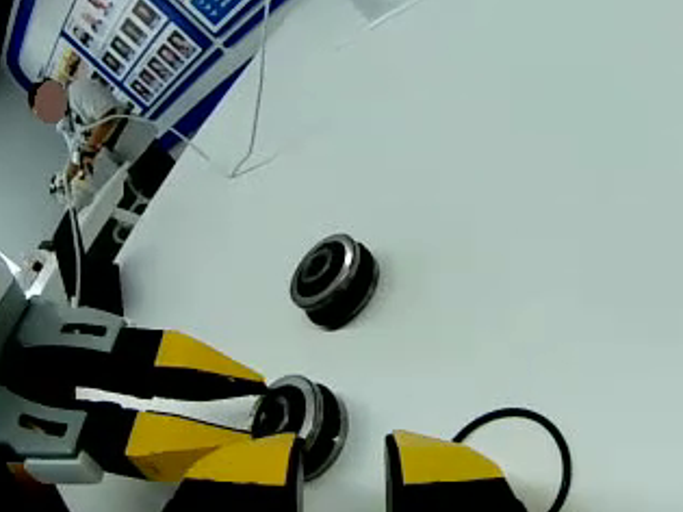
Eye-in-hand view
Please report the distance between the lens and the silver-rimmed metal wheel at x=300, y=421. I need it in cm. Around 16.2 centimeters
Please report the distance between the lens and the surface at x=304, y=330. I need it in cm. Around 23.0 centimeters
Is the surface at x=334, y=456 set back farther from the camera than the surface at x=185, y=35? Reply YES or NO. NO
For the log: distance between the silver-rimmed metal wheel at x=300, y=421 and the surface at x=616, y=244? I need it in cm. Around 12.8 centimeters
What is the depth value of the surface at x=521, y=85? I need it in cm. Around 22.4 centimeters
